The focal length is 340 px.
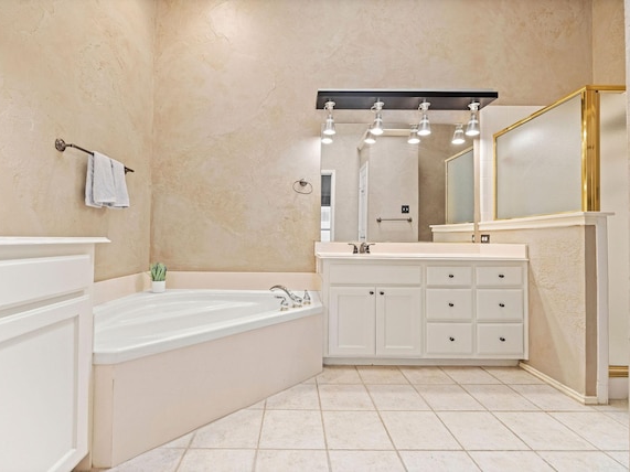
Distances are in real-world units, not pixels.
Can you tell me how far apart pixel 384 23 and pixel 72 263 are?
301 cm

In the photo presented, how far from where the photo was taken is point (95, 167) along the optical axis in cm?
192

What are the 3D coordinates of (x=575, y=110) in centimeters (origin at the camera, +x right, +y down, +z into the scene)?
(160, -77, 217)

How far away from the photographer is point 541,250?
2.36 m

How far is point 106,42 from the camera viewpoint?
2.13 m

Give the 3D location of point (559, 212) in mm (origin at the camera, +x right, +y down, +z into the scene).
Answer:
(1576, -153, 2271)

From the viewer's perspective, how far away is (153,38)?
9.20 ft

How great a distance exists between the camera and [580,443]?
1.61 meters

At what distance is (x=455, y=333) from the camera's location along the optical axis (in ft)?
8.13

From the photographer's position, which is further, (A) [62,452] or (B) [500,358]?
(B) [500,358]

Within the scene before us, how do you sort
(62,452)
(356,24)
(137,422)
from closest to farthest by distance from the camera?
(62,452) → (137,422) → (356,24)

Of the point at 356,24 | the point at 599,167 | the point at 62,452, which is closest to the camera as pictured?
the point at 62,452

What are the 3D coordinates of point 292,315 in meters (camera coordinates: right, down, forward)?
(-0.14, 0.49, 2.11)

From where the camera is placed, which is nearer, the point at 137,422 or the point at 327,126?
the point at 137,422

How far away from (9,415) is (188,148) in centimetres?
232

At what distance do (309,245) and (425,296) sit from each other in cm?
102

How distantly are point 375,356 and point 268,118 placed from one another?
2.09m

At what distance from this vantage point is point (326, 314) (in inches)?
95.2

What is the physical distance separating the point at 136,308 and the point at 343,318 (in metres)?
1.39

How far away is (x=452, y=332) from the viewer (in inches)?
97.6

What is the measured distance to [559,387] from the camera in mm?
2193

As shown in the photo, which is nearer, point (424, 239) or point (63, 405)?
point (63, 405)

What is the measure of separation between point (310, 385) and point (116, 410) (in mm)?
1149
